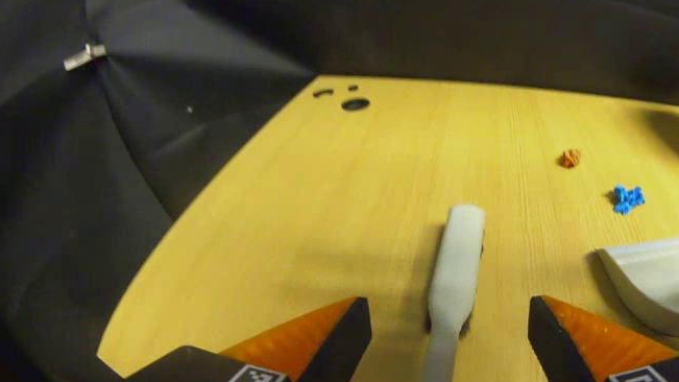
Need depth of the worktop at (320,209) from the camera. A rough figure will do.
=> 39 centimeters
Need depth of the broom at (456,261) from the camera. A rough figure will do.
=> 25 centimeters
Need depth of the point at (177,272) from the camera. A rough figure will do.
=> 34 centimeters
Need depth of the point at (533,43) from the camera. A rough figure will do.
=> 46 centimeters
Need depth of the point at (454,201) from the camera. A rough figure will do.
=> 37 centimeters
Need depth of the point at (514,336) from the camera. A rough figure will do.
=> 23 centimeters
